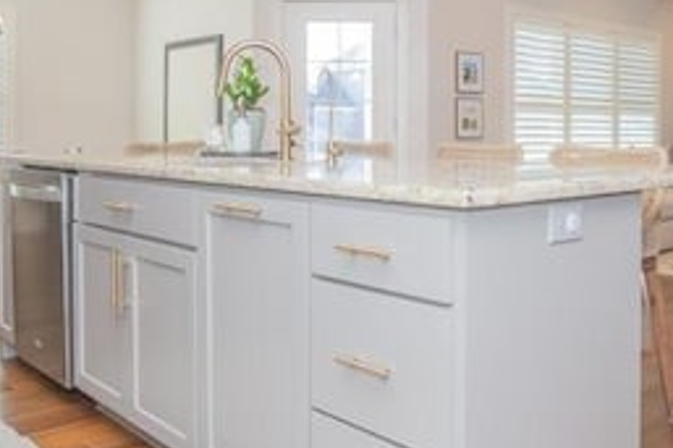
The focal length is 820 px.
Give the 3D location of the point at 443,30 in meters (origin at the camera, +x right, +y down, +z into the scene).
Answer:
(0.84, -1.51, 6.21)

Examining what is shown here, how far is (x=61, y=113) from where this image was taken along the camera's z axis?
24.4 feet

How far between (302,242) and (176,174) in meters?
0.54

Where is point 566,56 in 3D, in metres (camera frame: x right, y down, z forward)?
(2.15, -1.56, 7.38)

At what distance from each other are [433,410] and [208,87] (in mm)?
5618

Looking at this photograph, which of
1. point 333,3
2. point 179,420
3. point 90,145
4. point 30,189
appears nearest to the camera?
point 179,420

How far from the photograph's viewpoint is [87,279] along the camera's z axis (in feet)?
9.34

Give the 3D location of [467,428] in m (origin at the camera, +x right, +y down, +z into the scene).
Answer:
(0.24, 0.36, 1.53)

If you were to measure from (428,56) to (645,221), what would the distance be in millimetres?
3732

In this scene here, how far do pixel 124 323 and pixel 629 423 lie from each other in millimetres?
1508

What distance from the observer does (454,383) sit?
152 cm

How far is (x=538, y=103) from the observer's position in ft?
23.5

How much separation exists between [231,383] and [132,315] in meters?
0.59

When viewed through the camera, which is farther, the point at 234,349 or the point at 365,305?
the point at 234,349

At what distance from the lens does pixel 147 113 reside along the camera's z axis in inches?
300

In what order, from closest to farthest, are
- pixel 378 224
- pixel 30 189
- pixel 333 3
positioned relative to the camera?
pixel 378 224 < pixel 30 189 < pixel 333 3

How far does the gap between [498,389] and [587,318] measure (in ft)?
1.04

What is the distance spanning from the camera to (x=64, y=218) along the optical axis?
2952 millimetres

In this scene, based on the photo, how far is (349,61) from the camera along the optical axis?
623cm

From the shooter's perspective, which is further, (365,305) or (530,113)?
(530,113)

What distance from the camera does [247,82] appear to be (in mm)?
2863

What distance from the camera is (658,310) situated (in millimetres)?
2688
